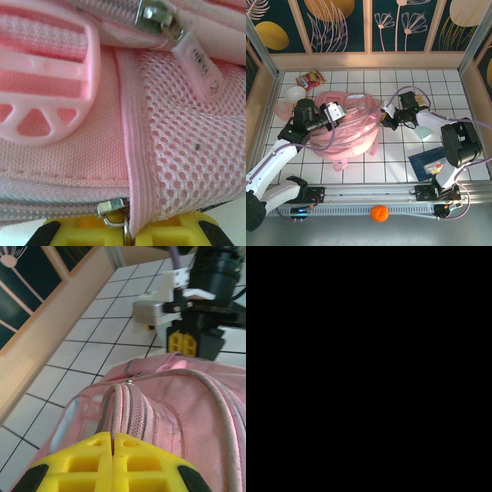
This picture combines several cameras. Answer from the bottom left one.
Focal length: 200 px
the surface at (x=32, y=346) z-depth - 0.58 m
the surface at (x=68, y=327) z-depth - 0.68 m
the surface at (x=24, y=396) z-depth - 0.53 m
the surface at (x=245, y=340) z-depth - 0.39 m
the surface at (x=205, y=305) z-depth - 0.23 m
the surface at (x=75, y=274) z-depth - 0.69 m
